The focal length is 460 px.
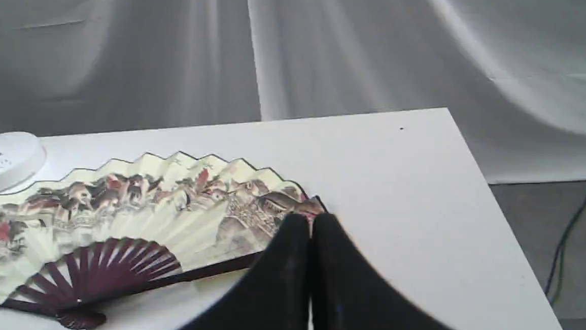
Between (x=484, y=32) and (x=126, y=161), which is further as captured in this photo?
(x=484, y=32)

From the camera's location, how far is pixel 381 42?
1323 mm

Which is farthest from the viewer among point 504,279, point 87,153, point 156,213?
point 87,153

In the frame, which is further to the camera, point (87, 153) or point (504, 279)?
point (87, 153)

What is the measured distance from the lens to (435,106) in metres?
1.415

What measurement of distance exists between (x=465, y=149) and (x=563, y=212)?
1288mm

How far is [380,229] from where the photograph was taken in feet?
1.980

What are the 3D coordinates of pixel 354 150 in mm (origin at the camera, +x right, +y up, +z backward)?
(101, 24, -753)

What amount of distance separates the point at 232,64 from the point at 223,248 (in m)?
0.937

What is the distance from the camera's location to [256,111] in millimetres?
1495

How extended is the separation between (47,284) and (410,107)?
3.684 ft

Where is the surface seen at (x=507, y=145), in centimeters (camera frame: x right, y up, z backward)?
(69.9, 6.5, -149.0)

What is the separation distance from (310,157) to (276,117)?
2.509ft

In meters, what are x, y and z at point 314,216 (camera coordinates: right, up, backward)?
(0.028, -0.067, -0.609)

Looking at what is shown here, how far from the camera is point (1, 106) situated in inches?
65.06

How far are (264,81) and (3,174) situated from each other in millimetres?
819

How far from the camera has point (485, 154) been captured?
1.515 meters

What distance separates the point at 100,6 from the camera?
1411 millimetres

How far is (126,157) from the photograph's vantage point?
0.810 meters

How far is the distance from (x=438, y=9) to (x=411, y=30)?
0.092 meters

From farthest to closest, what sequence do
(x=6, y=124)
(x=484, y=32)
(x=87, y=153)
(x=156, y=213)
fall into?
(x=6, y=124), (x=484, y=32), (x=87, y=153), (x=156, y=213)

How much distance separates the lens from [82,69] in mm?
1540

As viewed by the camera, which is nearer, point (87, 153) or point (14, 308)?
point (14, 308)
